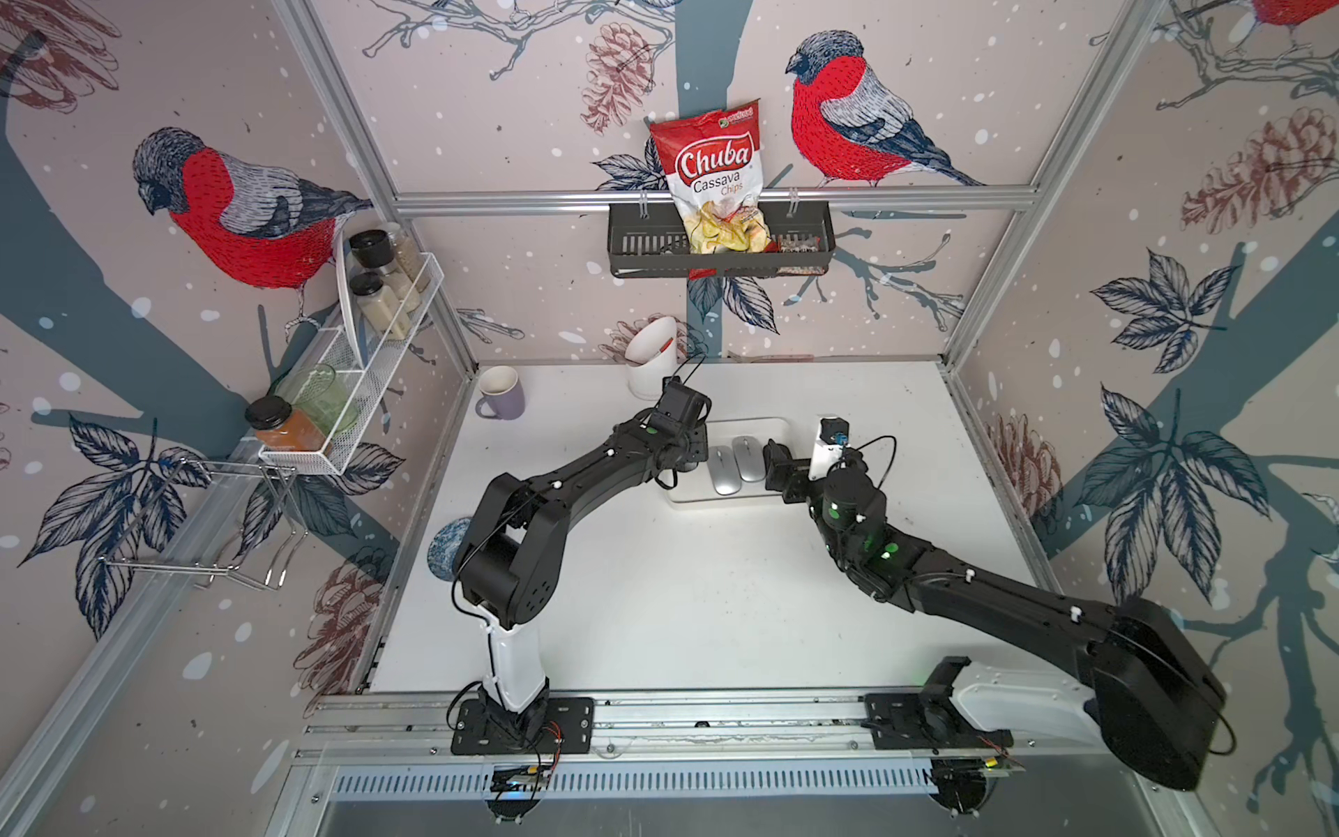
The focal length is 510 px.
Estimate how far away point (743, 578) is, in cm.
89.5
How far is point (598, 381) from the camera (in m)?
1.19
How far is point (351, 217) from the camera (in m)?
0.86
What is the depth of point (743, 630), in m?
0.84
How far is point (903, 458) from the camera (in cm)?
105.0
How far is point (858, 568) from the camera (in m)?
0.61
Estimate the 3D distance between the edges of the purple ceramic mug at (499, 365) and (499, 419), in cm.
11.5
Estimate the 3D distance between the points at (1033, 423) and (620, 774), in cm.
95.5
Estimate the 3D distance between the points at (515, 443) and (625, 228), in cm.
51.9
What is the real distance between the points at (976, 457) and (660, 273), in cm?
75.1
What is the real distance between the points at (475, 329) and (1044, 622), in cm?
116.4
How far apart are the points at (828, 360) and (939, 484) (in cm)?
39.4
